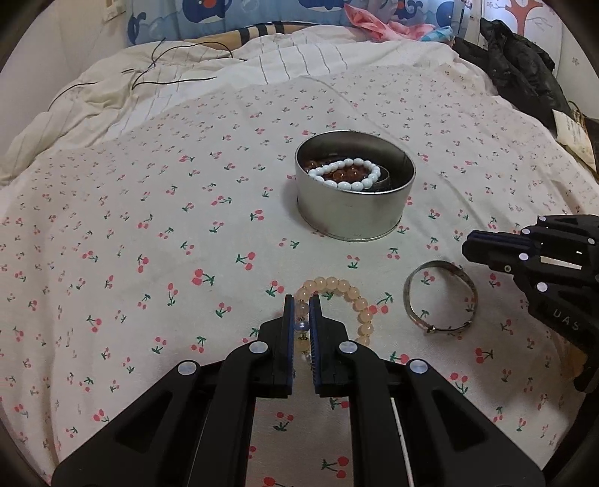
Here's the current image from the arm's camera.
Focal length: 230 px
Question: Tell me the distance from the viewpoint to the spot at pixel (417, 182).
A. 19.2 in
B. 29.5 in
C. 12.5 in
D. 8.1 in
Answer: D.

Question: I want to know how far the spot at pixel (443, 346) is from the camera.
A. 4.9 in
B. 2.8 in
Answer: A.

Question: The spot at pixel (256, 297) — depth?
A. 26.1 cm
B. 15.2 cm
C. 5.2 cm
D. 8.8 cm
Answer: B.

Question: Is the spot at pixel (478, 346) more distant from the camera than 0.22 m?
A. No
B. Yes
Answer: A.

